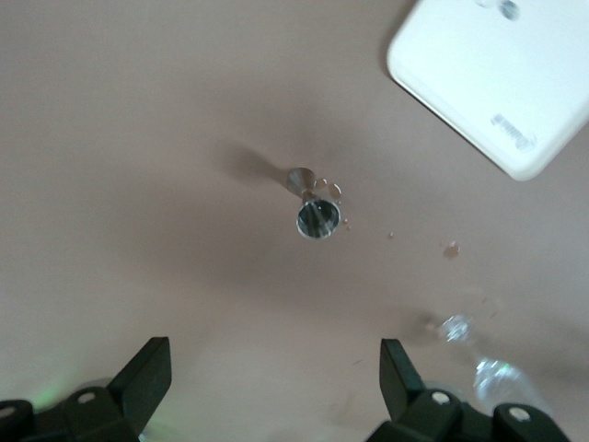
What's the range from the camera to the point at (50, 173)?
=> Around 420 mm
How far away from the viewer does the point at (19, 149) sit?
=> Around 403 mm
Depth order question: does the point at (435, 271) come after the point at (429, 157) going away from the camera?
=> Yes
distance camera the point at (458, 102)
=> Around 470 mm
In the actual world, the point at (458, 102) is how far from the point at (429, 157)?
=> Around 80 mm
Give me the depth of the point at (482, 164).
=> Around 525 mm
Estimate the camera's range to the point at (572, 336).
=> Around 769 mm
How far do you reckon the point at (19, 149) is from the point at (572, 336)?
=> Around 1040 mm
